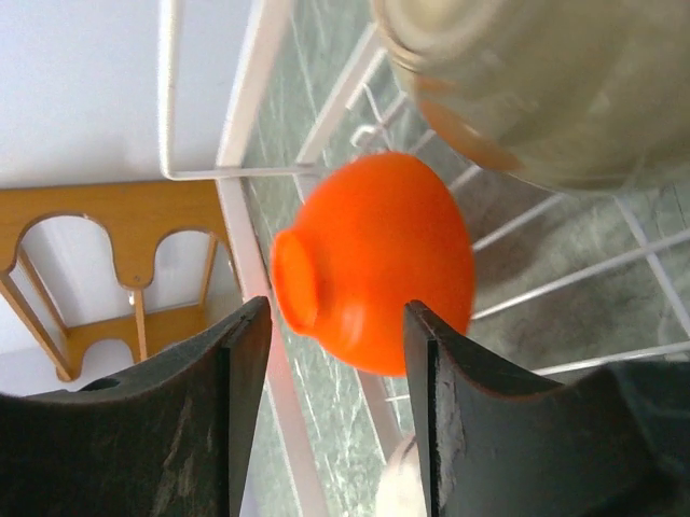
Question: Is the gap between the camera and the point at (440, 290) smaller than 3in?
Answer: no

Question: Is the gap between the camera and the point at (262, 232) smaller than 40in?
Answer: yes

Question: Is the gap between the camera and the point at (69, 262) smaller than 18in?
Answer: no

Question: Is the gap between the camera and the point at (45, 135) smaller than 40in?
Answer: yes

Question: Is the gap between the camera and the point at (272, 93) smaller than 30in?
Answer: yes

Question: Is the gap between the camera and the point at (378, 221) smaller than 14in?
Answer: yes

